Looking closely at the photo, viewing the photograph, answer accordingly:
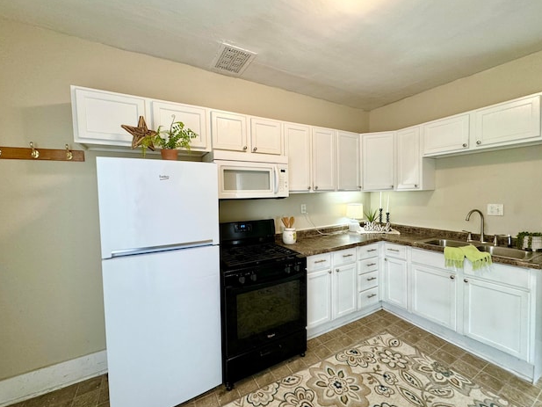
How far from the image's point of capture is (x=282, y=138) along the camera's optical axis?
2.45 metres

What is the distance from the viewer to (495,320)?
1896 mm

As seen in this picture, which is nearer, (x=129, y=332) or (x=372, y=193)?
(x=129, y=332)

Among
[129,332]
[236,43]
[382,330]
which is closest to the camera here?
[129,332]

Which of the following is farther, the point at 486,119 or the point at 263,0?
the point at 486,119

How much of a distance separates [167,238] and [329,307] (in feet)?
6.00

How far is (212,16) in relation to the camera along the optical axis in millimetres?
1637

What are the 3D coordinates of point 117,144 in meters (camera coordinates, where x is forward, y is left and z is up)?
(1.71, 1.18, 0.45)

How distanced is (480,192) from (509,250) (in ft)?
2.17

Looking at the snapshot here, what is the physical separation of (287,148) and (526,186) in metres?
2.38

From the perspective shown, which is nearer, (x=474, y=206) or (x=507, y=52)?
(x=507, y=52)

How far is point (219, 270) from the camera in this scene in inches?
67.1

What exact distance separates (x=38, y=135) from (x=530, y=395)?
13.8ft

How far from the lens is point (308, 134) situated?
2.62 metres

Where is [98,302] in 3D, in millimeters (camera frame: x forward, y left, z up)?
(1950, 1515, -875)

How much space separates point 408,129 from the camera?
2803 mm

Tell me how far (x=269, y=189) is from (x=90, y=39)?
6.52 ft

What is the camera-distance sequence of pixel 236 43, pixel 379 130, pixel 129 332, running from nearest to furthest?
pixel 129 332, pixel 236 43, pixel 379 130

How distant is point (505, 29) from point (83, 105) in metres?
3.29

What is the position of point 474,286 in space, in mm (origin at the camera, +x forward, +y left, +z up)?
(2017, -1877, -761)

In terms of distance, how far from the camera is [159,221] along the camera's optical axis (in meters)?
1.51

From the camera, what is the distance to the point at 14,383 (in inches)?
66.5

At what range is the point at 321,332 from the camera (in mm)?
2419
